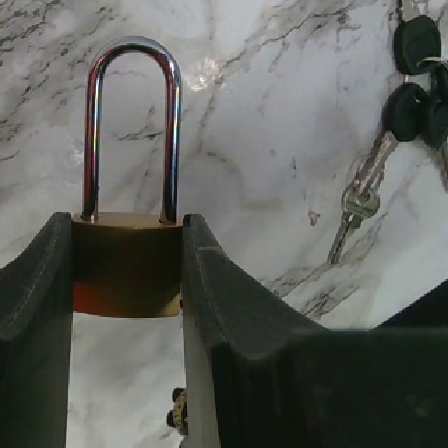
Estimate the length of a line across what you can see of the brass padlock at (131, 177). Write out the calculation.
Real size ≈ 2.4 cm
Edge pixels: (84, 177), (177, 177)
Size in the image = 177 - 84 = 93 px
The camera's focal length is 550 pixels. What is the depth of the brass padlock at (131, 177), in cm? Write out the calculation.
Distance = focal length · real size / size in the image = 550 · 2.4 / 93 = 14.2 cm
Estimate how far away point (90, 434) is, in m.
0.242
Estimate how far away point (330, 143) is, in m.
0.265
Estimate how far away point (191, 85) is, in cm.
22.9
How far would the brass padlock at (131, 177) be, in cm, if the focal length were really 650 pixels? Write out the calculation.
Distance = focal length · real size / size in the image = 650 · 2.4 / 93 = 16.8 cm
